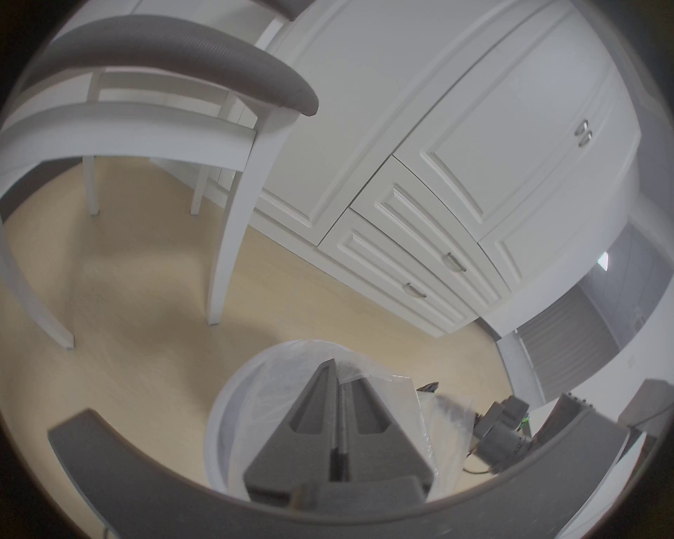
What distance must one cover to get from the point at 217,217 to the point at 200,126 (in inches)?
21.03

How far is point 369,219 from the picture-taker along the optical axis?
518 mm

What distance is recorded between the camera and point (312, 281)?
2.029ft

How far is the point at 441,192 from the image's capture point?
436 millimetres

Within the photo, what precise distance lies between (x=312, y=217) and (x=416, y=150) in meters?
0.347

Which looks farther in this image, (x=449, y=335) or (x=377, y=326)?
(x=449, y=335)

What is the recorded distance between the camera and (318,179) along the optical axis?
0.467 meters

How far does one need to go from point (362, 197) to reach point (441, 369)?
83.9cm

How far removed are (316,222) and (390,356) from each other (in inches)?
20.77

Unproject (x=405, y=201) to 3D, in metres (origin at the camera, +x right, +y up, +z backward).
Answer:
(0.191, 0.190, -0.468)

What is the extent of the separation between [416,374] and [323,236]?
63.0cm

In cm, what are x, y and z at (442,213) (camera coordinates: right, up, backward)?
(30.5, 16.4, -46.8)

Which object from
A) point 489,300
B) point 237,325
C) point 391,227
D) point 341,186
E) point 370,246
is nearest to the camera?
point 237,325

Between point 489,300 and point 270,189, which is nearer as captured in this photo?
point 270,189

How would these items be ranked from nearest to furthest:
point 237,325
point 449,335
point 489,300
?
point 237,325 < point 489,300 < point 449,335

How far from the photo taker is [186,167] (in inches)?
18.70

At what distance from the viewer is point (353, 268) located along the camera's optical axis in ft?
2.115

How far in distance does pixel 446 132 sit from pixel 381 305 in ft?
2.135

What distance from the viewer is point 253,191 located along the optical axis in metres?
0.164

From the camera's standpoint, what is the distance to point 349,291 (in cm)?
70.2

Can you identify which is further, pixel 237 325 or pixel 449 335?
pixel 449 335

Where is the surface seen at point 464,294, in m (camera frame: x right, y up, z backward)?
(0.517, -0.099, -0.642)

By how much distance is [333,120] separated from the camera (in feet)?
1.204
